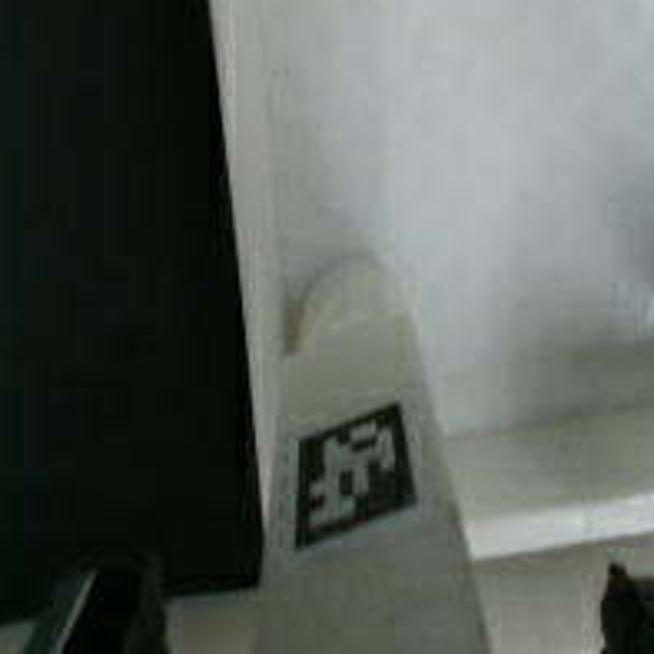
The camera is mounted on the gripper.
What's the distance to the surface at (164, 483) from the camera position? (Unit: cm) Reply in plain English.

The range from the camera to the surface at (164, 483) is 16.1 centimetres.

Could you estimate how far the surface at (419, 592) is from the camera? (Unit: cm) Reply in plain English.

The z-distance from the camera to the surface at (419, 592) is 7.1 centimetres.

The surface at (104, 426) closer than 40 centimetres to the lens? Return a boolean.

True

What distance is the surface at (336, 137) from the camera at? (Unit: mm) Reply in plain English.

Looking through the camera, the surface at (336, 137) is about 136 millimetres away.

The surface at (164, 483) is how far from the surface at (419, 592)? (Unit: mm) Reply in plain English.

Straight-line distance, the surface at (419, 592) to the surface at (164, 483): 109 millimetres.

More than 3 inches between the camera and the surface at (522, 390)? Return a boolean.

True

